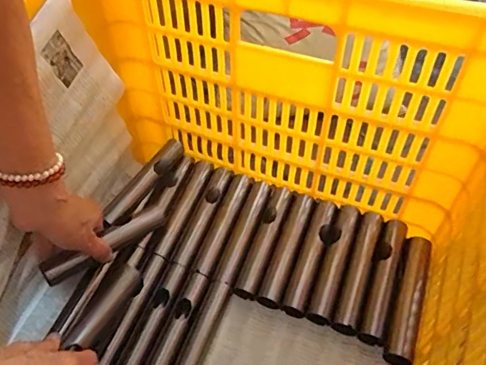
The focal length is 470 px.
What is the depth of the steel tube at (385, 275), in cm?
49.4
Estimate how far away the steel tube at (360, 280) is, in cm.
50.4
